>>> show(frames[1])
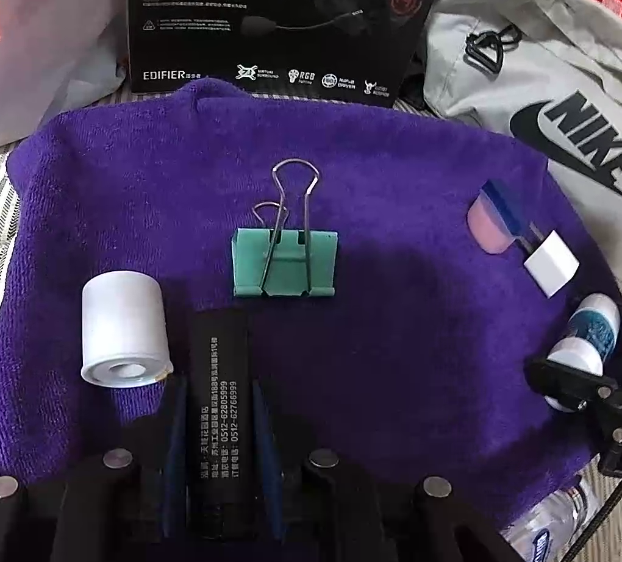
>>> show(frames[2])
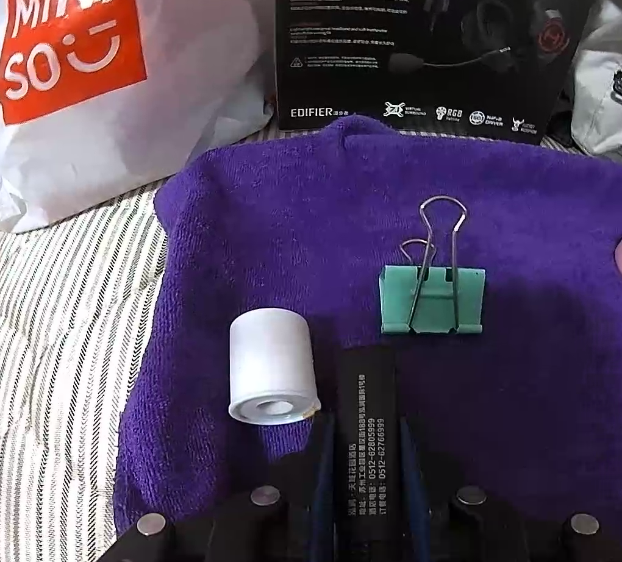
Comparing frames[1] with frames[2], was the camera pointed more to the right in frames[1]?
Yes.
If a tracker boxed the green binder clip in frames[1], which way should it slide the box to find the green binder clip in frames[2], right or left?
Right.
